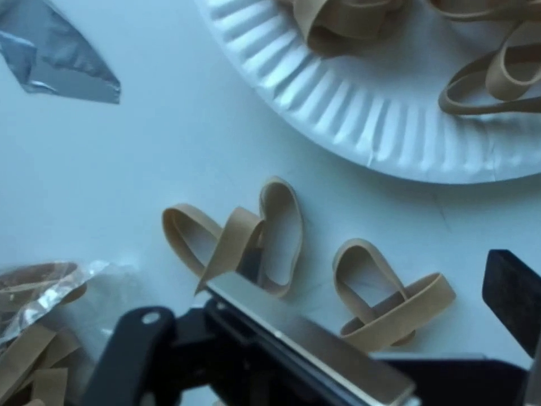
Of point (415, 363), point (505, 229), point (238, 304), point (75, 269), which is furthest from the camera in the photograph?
point (75, 269)

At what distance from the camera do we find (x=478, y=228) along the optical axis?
0.589ft

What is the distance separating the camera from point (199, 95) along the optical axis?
18.7 cm

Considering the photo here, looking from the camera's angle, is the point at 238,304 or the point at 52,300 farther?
the point at 52,300

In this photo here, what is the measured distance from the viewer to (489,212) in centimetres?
17.7

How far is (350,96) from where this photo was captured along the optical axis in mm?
168

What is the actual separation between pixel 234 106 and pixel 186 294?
95 millimetres

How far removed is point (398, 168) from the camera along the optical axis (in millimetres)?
166

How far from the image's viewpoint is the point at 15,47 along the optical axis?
0.644ft

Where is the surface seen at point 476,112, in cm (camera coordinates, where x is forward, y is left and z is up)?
(15.8, -8.1, 3.6)

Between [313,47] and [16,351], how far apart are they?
0.618ft

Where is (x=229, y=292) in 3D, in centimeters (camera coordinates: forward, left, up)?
(11.5, 1.1, -2.5)

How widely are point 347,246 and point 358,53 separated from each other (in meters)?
0.08

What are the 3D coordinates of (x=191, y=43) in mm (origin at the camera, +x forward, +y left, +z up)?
(183, 34, 69)

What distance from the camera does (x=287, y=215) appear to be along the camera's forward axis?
19.1 cm

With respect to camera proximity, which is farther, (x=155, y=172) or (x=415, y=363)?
(x=155, y=172)

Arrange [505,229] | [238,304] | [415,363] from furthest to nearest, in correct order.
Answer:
[505,229], [238,304], [415,363]

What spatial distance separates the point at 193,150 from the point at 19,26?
94 millimetres

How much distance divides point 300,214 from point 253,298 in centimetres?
7.7

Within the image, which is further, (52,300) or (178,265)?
(178,265)

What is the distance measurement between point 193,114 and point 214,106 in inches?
0.42

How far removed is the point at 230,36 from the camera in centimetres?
16.1

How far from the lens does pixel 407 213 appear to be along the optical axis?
18.3cm
